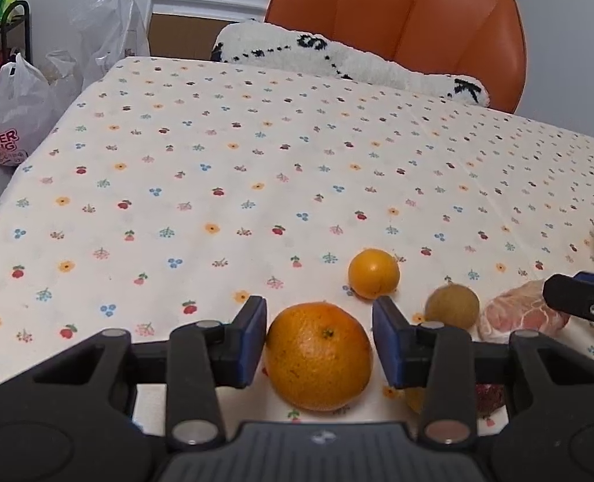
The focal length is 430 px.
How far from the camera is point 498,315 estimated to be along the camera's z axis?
0.684ft

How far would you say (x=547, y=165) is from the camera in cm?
39.4

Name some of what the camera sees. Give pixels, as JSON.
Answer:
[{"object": "brown round fruit", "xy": [454, 306]}]

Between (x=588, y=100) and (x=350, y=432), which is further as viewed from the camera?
(x=588, y=100)

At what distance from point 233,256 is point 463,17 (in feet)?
2.26

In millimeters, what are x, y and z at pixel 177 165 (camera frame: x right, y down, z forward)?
(-77, -47, 264)

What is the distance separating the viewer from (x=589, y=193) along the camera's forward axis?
1.206 feet

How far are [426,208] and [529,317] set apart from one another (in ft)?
0.37

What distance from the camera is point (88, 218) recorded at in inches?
8.44

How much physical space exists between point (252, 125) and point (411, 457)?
29.6cm

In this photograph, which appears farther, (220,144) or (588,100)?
(588,100)

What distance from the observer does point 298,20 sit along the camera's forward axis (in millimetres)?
690

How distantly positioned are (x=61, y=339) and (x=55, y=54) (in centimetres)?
157.1

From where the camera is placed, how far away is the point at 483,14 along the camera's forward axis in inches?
25.36

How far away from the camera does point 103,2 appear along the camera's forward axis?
1.11m

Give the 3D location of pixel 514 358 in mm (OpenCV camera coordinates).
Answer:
(49, 28, 88)

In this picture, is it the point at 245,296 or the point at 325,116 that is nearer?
the point at 245,296

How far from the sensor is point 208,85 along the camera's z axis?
0.36 metres
